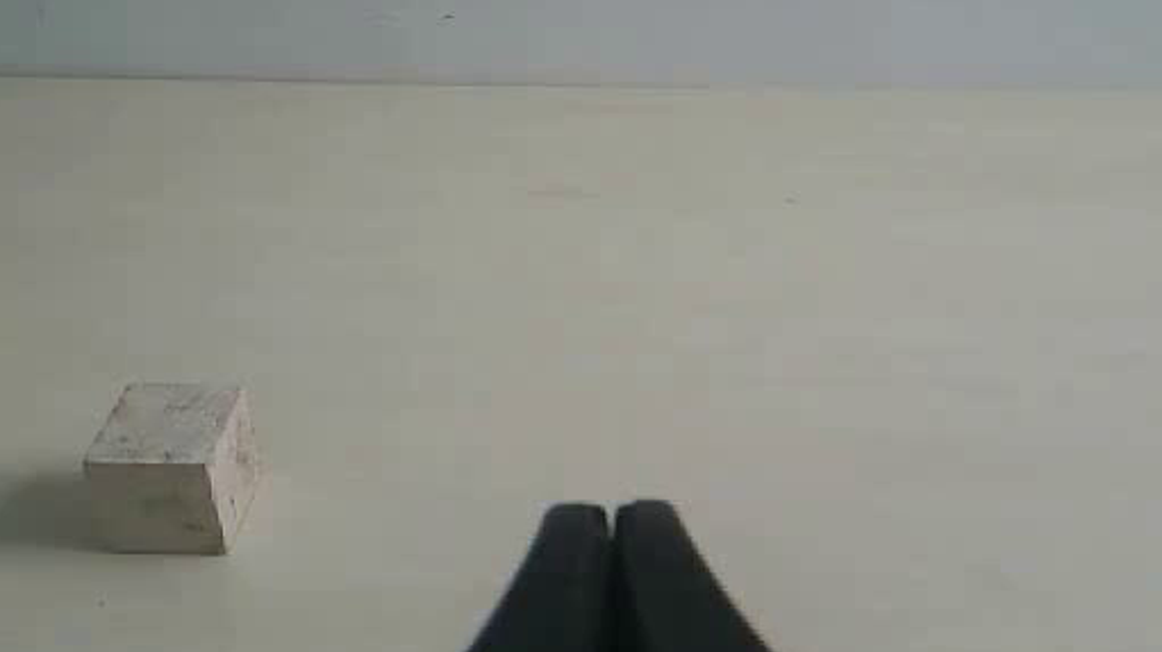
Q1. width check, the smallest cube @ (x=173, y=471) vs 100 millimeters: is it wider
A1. no

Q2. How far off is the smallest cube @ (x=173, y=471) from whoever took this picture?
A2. 34 centimeters

